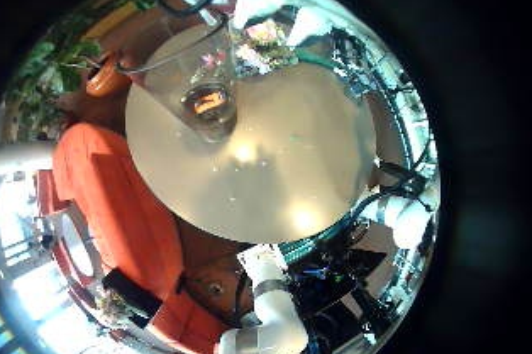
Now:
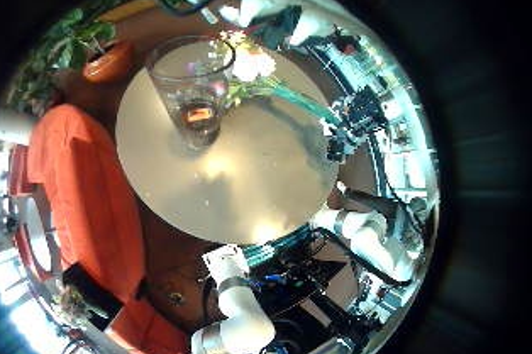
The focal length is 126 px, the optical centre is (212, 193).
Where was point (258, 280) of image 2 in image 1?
[297, 275]
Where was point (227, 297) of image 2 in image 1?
[263, 301]
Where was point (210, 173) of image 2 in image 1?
[234, 165]
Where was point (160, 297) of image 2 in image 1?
[199, 289]
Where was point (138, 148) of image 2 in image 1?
[152, 153]
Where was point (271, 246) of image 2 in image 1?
[311, 239]
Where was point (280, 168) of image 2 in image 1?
[315, 149]
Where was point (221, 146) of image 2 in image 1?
[241, 134]
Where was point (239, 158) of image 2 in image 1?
[266, 144]
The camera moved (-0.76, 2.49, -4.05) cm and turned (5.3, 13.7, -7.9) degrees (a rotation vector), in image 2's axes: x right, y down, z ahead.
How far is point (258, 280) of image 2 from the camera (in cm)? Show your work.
In image 1: (297, 275)
Lens distortion: too large to triangulate
Depth by eye ≈ 45.6 cm
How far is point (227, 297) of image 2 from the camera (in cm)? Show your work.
In image 1: (263, 301)
Lens distortion: too large to triangulate
Depth by eye ≈ 24.6 cm
